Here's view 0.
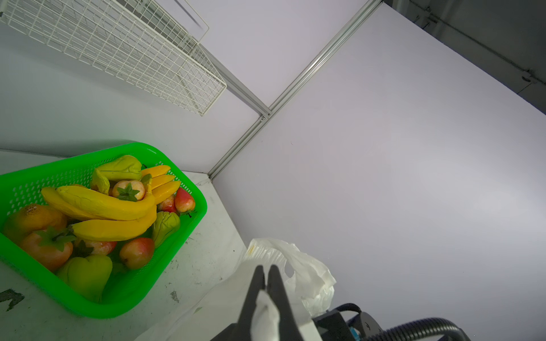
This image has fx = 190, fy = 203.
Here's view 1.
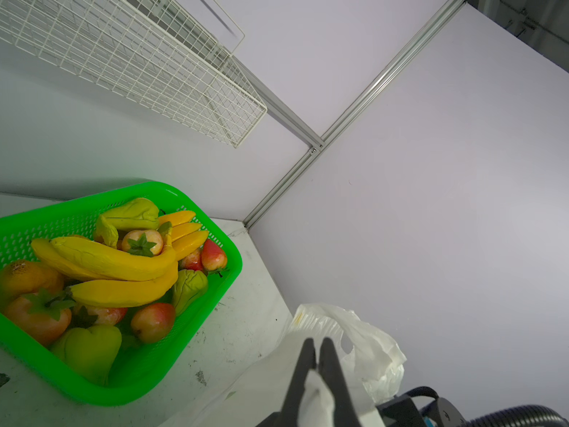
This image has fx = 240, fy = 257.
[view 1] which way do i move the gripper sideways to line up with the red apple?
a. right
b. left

b

